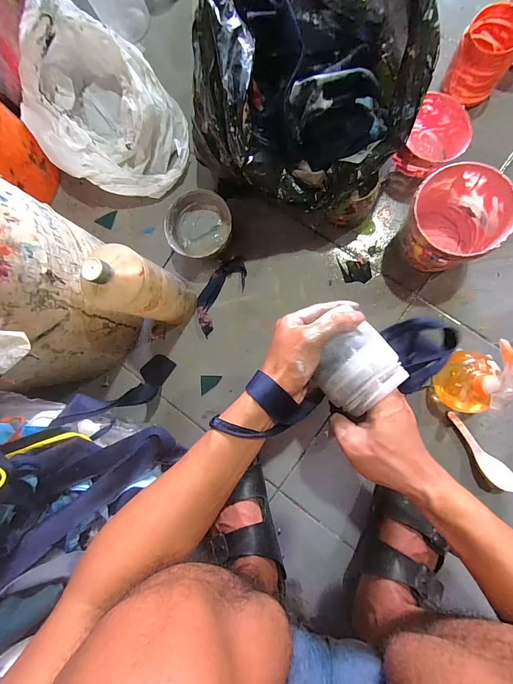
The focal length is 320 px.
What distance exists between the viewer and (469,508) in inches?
10.92

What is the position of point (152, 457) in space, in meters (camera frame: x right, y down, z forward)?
(-0.124, 0.138, 0.397)

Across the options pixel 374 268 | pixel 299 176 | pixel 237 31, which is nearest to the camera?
pixel 237 31

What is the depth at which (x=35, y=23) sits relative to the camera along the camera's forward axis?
505 millimetres

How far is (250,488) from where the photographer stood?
0.53 m

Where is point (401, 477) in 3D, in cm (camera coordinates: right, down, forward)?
(12.9, 12.0, 29.0)

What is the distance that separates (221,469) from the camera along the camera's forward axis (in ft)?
1.02

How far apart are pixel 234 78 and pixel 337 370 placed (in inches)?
13.95

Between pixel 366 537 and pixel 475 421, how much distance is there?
0.824 ft

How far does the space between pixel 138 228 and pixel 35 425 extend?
40.4cm

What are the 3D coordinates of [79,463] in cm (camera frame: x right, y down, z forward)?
(-18.9, 13.0, 35.6)

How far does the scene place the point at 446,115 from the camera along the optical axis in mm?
488

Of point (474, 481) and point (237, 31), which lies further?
point (474, 481)

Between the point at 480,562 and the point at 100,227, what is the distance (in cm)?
72.7

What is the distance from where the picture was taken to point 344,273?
0.54 meters

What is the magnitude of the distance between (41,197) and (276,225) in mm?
468

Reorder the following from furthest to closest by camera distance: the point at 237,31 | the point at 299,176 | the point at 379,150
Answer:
the point at 299,176, the point at 379,150, the point at 237,31

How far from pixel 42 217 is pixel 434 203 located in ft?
1.78

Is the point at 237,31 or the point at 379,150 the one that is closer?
the point at 237,31

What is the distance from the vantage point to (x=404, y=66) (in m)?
0.37

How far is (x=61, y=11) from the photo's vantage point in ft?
1.71

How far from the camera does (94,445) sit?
375mm

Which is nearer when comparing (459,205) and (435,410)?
(459,205)
